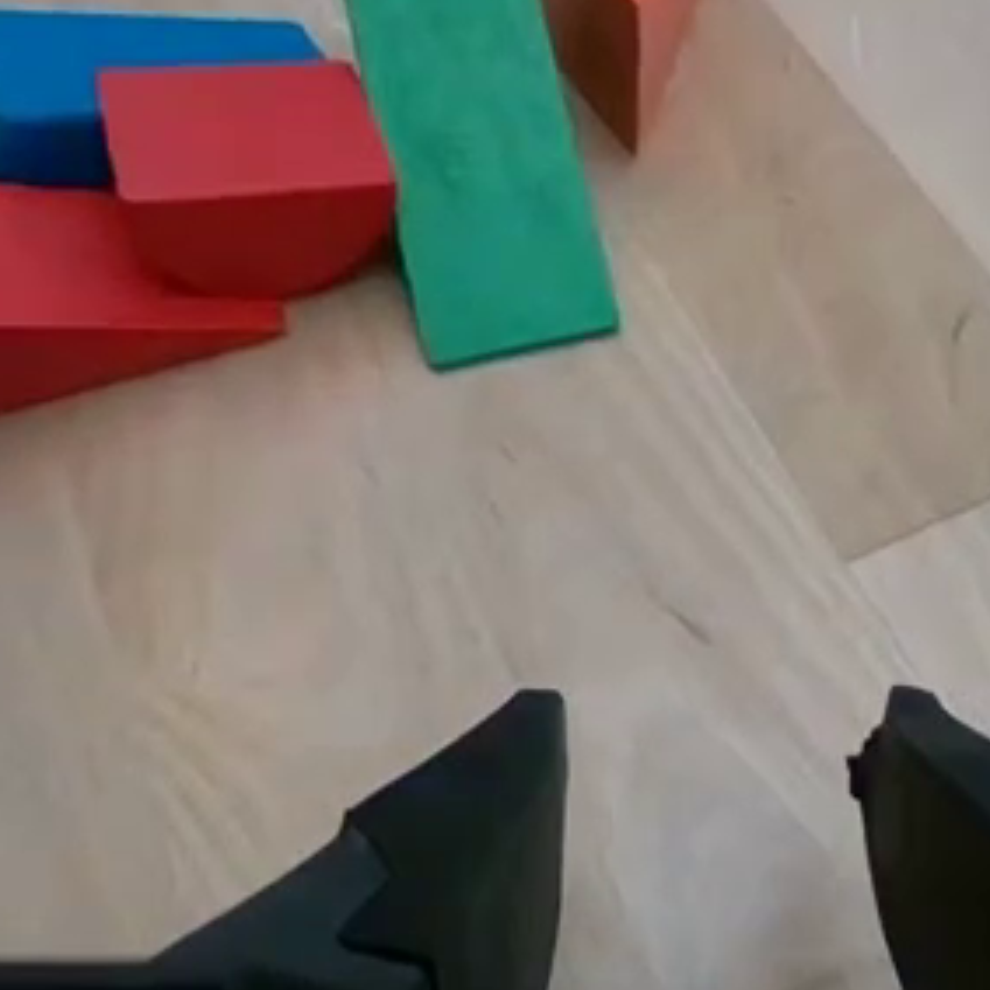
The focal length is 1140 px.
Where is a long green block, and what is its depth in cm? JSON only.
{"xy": [498, 236], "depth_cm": 17.2}
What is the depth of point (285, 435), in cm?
16.6
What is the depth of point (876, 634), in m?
0.15
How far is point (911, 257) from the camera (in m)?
0.18
